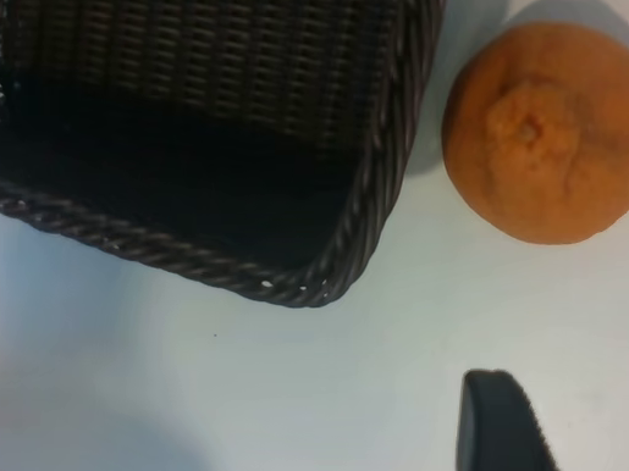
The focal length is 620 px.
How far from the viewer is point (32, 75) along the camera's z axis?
409mm

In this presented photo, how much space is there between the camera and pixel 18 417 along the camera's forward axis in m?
0.473

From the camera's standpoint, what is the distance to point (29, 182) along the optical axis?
31.3cm

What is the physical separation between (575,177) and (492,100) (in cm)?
4.7

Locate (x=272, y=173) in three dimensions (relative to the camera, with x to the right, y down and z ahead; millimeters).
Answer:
(-24, -36, 363)

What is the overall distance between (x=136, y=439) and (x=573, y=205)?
0.324 m

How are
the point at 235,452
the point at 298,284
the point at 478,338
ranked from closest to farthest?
the point at 298,284, the point at 478,338, the point at 235,452

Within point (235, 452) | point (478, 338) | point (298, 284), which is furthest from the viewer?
point (235, 452)

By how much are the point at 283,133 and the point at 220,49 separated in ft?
0.211

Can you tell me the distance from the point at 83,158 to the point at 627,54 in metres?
0.283

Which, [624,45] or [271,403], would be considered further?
[271,403]

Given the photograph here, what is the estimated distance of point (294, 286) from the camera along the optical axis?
26.5 centimetres

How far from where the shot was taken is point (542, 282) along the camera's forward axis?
321 mm

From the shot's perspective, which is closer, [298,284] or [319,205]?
[298,284]

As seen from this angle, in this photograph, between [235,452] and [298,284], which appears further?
[235,452]

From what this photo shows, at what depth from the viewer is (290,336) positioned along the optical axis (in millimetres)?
380

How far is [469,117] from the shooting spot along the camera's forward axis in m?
0.277

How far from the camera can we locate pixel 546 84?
249 millimetres

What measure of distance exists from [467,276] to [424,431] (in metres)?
0.093

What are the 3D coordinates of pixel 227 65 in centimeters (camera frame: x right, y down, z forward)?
(-5.1, -10.1, 36.8)

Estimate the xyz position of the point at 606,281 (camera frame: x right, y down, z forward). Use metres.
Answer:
(0.143, 0.022, 0.309)

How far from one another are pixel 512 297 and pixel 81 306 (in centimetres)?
28.7

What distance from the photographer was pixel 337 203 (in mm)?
340
